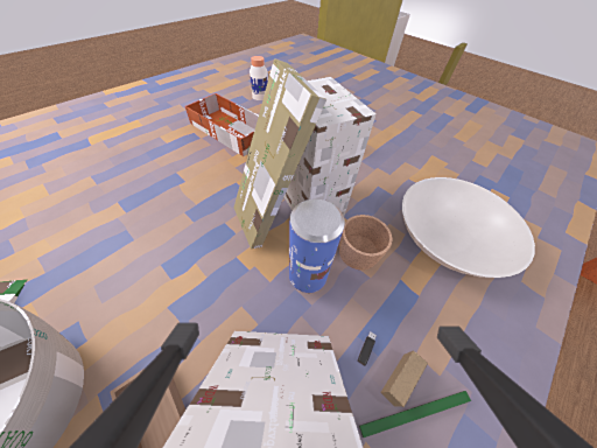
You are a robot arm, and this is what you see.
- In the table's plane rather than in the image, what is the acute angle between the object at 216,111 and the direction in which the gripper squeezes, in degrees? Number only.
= 39
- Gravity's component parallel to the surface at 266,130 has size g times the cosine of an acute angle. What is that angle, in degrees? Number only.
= 22
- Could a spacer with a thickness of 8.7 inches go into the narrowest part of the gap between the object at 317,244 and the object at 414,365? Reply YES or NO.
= NO
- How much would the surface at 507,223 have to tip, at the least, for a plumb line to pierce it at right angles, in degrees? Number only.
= 57
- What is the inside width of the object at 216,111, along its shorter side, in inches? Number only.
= 3.1
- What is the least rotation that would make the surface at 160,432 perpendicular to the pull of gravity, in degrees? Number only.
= 0
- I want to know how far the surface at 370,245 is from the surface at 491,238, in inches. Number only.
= 7.6
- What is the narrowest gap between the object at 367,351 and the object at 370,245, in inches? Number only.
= 3.3
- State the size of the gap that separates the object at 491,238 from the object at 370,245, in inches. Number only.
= 1.2
